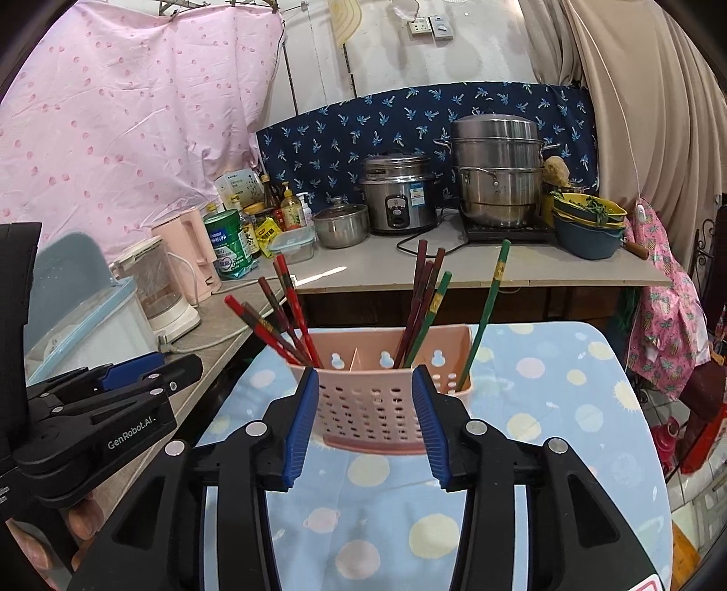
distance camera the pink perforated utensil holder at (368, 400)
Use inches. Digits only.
10.6
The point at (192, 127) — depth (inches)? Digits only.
28.7
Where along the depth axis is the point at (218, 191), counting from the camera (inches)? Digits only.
38.1
